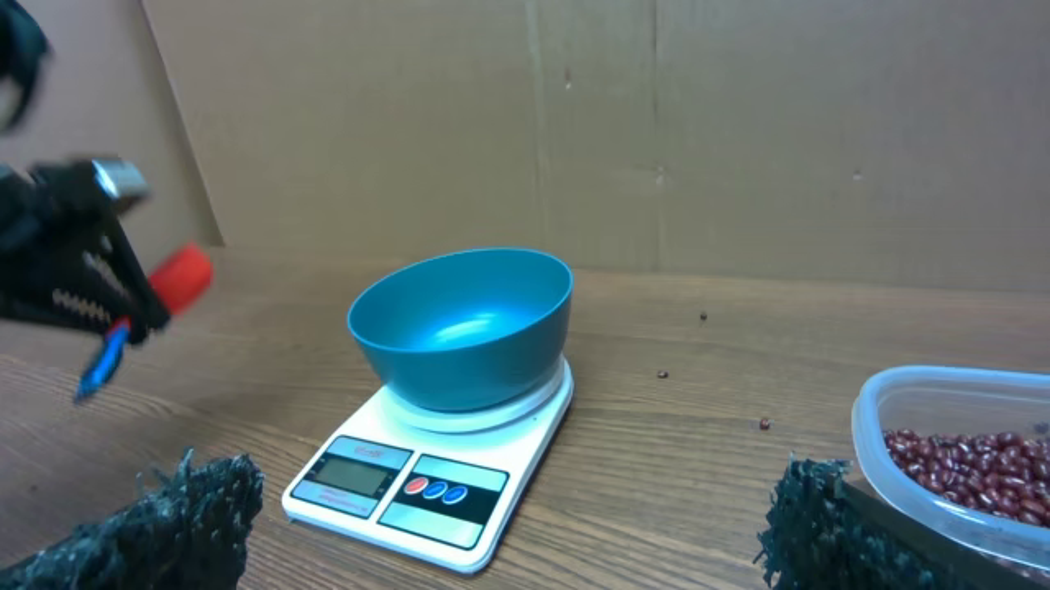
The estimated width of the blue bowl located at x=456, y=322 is 13.9 centimetres.
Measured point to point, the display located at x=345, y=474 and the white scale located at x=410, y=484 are 5.2 centimetres apart.
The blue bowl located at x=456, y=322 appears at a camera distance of 47.3 centimetres.
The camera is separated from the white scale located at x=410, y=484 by 34.1 centimetres.
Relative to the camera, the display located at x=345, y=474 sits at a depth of 36.0 centimetres.
